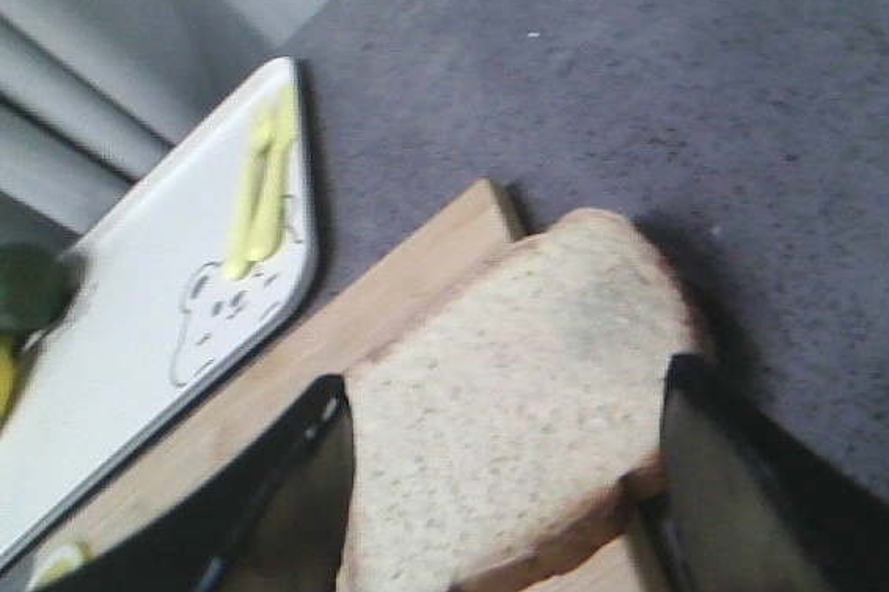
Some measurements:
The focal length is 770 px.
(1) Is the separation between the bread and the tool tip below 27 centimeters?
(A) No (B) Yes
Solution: (B) Yes
